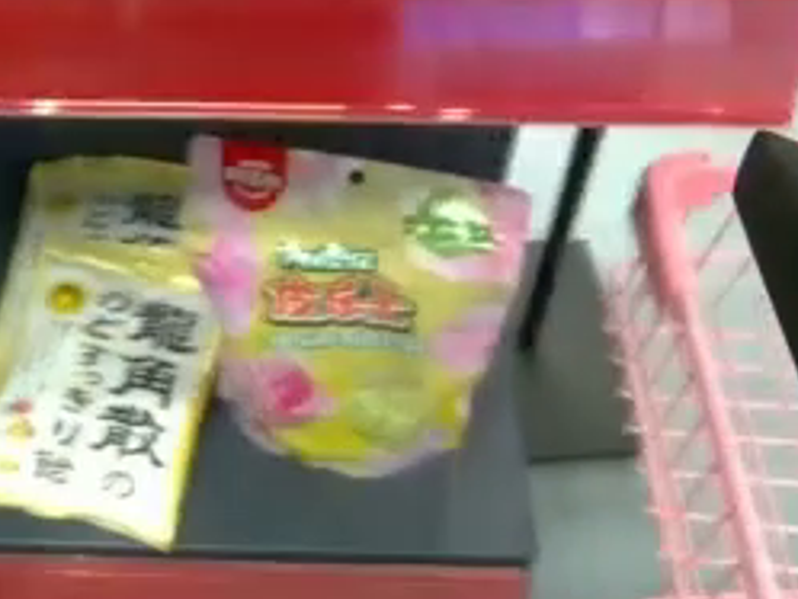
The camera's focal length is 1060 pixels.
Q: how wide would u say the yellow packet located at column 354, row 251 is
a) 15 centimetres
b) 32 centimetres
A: a)
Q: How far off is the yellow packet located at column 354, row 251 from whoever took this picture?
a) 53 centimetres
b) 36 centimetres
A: a)
